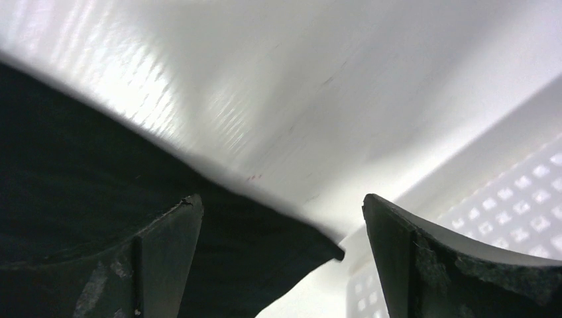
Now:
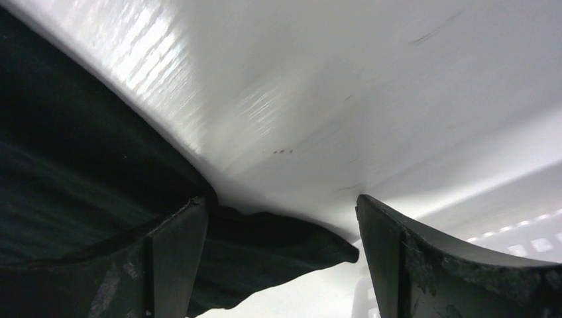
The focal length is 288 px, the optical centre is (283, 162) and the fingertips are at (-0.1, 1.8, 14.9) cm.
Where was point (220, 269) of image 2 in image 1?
[226, 289]
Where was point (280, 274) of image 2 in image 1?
[282, 284]
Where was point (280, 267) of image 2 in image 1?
[278, 276]
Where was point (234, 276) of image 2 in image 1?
[240, 297]
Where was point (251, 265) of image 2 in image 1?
[253, 280]
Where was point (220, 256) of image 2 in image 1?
[223, 275]
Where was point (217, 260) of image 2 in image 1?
[221, 282]
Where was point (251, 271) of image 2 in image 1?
[254, 287]
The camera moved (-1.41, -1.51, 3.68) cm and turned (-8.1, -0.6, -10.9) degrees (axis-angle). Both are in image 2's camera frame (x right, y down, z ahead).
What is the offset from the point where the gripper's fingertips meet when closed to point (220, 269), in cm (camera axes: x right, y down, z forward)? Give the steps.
In image 1: (226, 289)
Lens distortion: small
Without the rotation = (226, 289) rotated by (8.1, 0.6, 10.9) degrees = (214, 231)
Disparity in y = 231 − 269 = -38 px
Pixels from centre = 231 − 162 = 69 px
Depth = (focal length × move down − pixels from centre × move ahead) / disparity = (288 × (-1.51) − 69 × 3.68) / (-38) = (-434.88 − 253.92) / (-38) = -688.8 / (-38) = 18.1 cm
Right of the camera = (x − centre x) × depth / focal length = (220 − 283) × 18.1 / 288 = -4.0 cm
Down from the camera = (y − centre y) × depth / focal length = (269 − 162) × 18.1 / 288 = 6.7 cm
From the fingertips = (right, down, depth) − fingertips = (-4.0, 6.7, 18.1) − (-0.1, 1.8, 14.9) = (-3.9, 4.9, 3.2) cm
If I closed now, would that point be between the fingertips? no
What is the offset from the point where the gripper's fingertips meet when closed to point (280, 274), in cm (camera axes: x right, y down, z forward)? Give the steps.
In image 1: (282, 284)
Lens distortion: small
Without the rotation = (282, 284) rotated by (8.1, 0.6, 10.9) degrees = (267, 237)
Disparity in y = 237 − 274 = -37 px
Pixels from centre = 237 − 162 = 75 px
Depth = (focal length × move down − pixels from centre × move ahead) / disparity = (288 × (-1.51) − 75 × 3.68) / (-37) = (-434.88 − 276) / (-37) = -710.88 / (-37) = 19.2 cm
Right of the camera = (x − centre x) × depth / focal length = (280 − 283) × 19.2 / 288 = -0.2 cm
Down from the camera = (y − centre y) × depth / focal length = (274 − 162) × 19.2 / 288 = 7.5 cm
From the fingertips = (right, down, depth) − fingertips = (-0.2, 7.5, 19.2) − (-0.1, 1.8, 14.9) = (-0.1, 5.7, 4.3) cm
If I closed now, would that point be between the fingertips? no
